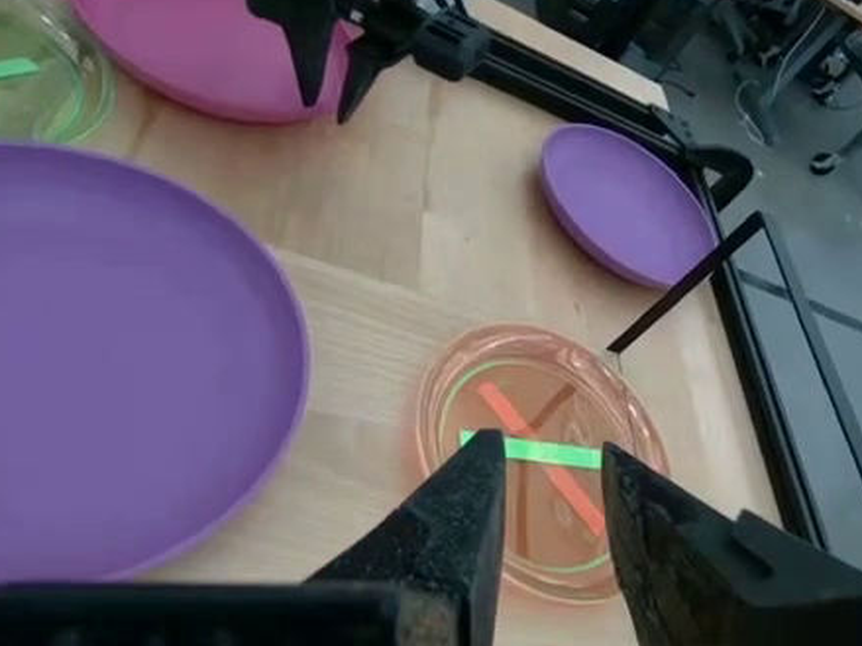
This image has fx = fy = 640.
[request] What is the remaining forward travel for the fingers to reach the small pink-red plate at (527, 458) (centimetres)? A rough figure will do.
[reply] 20cm
[request] What's the distance to the large purple plate at (28, 360) from the camera position (centimetres)? A rough figure will do.
[reply] 25cm
[request] For alignment with the large purple plate at (28, 360), would you move the gripper left or right?
[reply] left
